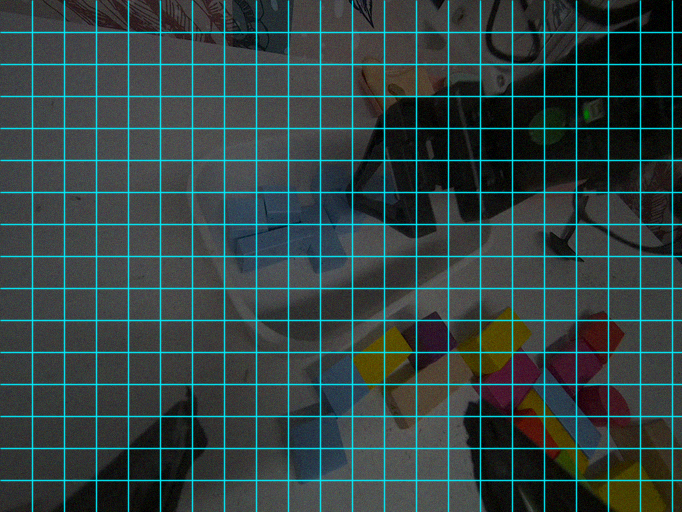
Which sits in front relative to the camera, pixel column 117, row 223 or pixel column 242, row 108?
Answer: pixel column 117, row 223
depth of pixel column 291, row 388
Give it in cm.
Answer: approx. 20.6 cm
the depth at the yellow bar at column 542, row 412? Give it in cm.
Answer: approx. 24.5 cm
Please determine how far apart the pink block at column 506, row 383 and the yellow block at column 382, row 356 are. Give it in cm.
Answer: approx. 11.1 cm
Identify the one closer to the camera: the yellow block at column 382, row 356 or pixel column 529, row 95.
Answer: pixel column 529, row 95
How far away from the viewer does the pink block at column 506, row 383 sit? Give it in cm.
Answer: approx. 24.6 cm
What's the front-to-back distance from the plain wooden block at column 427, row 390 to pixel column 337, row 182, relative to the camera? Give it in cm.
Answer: approx. 5.8 cm
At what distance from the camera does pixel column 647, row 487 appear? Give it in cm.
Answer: approx. 24.1 cm
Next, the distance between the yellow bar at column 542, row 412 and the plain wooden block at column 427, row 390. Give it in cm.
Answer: approx. 10.6 cm
